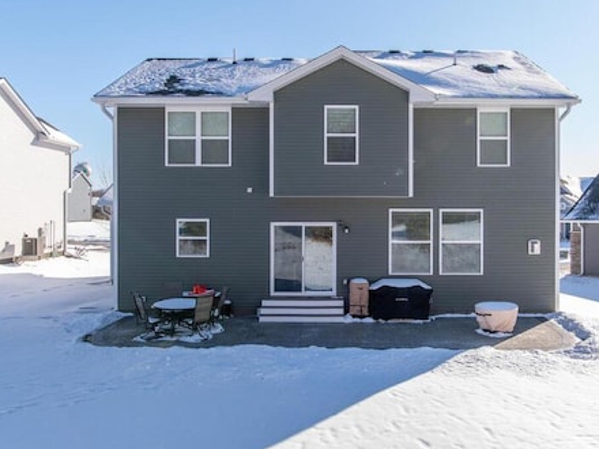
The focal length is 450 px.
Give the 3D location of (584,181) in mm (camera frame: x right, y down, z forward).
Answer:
(37252, -5588, 55570)

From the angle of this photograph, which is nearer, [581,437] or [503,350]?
[581,437]

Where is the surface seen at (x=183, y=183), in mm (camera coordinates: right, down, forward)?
(-3130, -1138, 12511)

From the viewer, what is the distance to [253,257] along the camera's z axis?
40.5 feet

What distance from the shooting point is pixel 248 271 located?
40.5ft

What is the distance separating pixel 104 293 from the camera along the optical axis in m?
15.5

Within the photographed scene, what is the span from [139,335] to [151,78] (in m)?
7.31

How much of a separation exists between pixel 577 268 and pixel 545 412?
19882 mm

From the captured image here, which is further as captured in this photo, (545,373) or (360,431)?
(545,373)

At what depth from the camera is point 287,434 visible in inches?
225

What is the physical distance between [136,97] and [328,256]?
21.6ft

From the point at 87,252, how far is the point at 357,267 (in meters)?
22.8

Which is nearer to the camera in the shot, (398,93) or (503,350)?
(503,350)

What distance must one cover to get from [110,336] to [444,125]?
970 centimetres

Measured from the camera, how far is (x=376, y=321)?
11387mm

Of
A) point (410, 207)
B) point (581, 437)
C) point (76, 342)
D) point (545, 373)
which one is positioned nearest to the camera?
point (581, 437)

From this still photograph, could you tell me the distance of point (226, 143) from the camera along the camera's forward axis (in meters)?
12.4

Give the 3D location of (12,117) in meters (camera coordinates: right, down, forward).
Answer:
(-13.32, -5.03, 22.19)

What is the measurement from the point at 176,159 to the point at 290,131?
3.32 metres

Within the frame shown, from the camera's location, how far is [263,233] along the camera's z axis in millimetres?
12342

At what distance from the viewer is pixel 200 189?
1247cm

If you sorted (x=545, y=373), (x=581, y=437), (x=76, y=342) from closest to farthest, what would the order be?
(x=581, y=437)
(x=545, y=373)
(x=76, y=342)

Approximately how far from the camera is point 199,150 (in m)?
12.4
